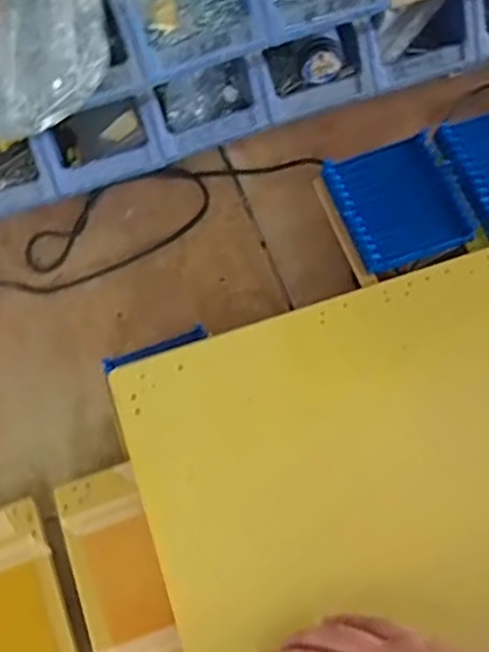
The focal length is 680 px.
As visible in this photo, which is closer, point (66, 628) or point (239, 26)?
point (66, 628)

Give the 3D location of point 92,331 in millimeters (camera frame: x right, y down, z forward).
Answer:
(-159, 6, 701)

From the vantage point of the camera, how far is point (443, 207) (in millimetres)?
636

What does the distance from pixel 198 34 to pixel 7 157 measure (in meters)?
0.256

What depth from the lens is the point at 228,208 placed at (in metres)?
0.766

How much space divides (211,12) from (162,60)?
72 millimetres

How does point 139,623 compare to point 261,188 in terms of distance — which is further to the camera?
point 261,188

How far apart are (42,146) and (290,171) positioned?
0.272 metres

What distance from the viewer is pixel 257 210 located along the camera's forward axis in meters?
0.759

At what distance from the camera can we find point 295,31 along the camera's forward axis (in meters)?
0.660

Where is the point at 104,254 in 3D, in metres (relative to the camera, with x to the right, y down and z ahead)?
(-0.155, -0.078, 0.745)

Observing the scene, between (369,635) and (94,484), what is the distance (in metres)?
0.272

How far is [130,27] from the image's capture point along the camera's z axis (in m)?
0.638

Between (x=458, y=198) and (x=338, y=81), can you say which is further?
(x=338, y=81)

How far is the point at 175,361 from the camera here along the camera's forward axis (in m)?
0.577

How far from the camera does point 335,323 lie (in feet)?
1.950

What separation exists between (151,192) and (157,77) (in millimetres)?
146

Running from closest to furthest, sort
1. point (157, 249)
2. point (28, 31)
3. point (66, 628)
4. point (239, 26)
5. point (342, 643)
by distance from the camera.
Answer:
1. point (342, 643)
2. point (66, 628)
3. point (28, 31)
4. point (239, 26)
5. point (157, 249)

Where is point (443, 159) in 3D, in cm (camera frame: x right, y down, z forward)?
(18.4, -15.4, 65.1)

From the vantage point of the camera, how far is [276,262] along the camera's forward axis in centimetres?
72.5

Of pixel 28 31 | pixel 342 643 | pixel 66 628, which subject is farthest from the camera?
pixel 28 31

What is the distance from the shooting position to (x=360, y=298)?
594 mm

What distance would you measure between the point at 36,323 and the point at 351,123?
425 millimetres
